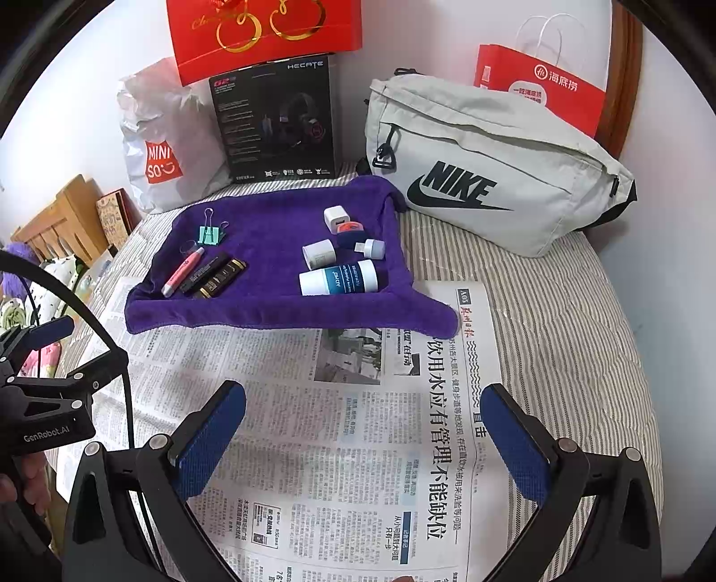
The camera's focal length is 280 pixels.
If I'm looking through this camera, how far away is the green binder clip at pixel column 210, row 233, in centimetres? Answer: The green binder clip at pixel column 210, row 233 sits about 34.7 cm away.
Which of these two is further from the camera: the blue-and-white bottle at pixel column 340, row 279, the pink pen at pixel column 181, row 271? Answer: The pink pen is further.
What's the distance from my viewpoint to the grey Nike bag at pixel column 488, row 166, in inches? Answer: About 11.1 in.
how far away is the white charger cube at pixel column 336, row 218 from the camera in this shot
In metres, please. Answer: 0.338 m.
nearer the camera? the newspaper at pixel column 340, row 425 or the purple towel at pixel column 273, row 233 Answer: The newspaper is in front.
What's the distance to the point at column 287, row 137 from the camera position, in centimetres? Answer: Looks like 39.6 cm.
